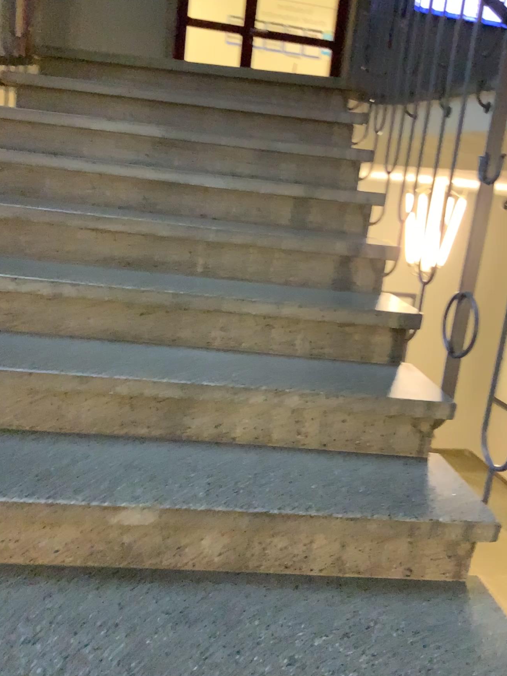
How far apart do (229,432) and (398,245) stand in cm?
101

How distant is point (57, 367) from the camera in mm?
1522

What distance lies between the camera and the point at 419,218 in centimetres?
195

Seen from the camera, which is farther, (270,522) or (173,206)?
(173,206)

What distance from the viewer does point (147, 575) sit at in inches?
51.7

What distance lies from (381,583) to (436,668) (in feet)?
0.83

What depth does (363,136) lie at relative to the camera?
9.79ft

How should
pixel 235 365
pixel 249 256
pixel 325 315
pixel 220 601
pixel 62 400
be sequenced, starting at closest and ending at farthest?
pixel 220 601
pixel 62 400
pixel 235 365
pixel 325 315
pixel 249 256

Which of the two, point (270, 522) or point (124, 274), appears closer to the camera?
point (270, 522)

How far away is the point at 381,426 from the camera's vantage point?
1.59m

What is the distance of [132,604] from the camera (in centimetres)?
121

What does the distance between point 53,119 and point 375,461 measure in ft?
6.41

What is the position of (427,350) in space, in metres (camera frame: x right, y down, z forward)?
(0.50, 0.04, 1.79)

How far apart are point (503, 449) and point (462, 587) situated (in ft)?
1.04

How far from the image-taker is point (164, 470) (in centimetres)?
141

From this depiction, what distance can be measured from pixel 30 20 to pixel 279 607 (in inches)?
111

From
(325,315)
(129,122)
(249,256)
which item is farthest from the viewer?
(129,122)

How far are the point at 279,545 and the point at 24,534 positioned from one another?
529mm

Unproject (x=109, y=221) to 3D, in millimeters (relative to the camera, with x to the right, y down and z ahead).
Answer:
(-462, -372, 1989)

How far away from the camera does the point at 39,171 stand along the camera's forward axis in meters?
2.22

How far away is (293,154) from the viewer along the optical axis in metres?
2.56

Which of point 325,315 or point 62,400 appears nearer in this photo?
point 62,400

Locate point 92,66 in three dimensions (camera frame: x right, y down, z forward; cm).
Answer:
(-82, -138, 315)
